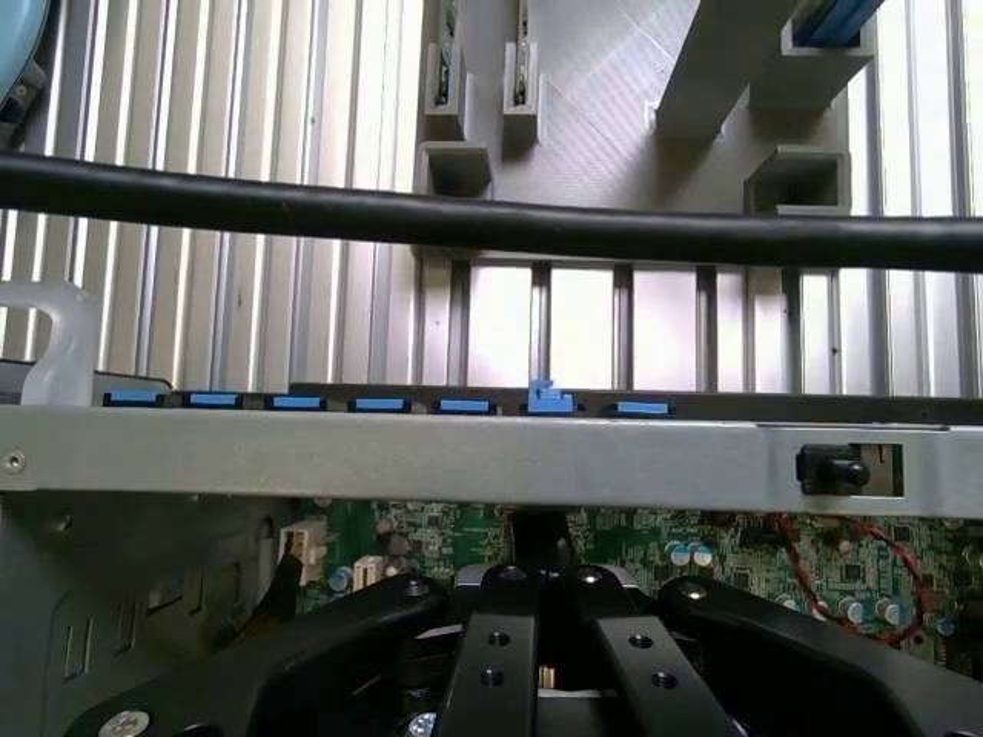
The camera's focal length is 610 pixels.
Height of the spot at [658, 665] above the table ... 0.20 metres
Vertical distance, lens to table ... 0.29 metres
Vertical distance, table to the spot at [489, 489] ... 0.17 metres
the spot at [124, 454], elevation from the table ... 0.17 metres
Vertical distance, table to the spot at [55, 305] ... 0.14 metres
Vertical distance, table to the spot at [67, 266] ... 0.00 metres
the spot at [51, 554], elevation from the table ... 0.15 metres
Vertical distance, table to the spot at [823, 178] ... 0.04 metres
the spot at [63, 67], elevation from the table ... 0.00 metres
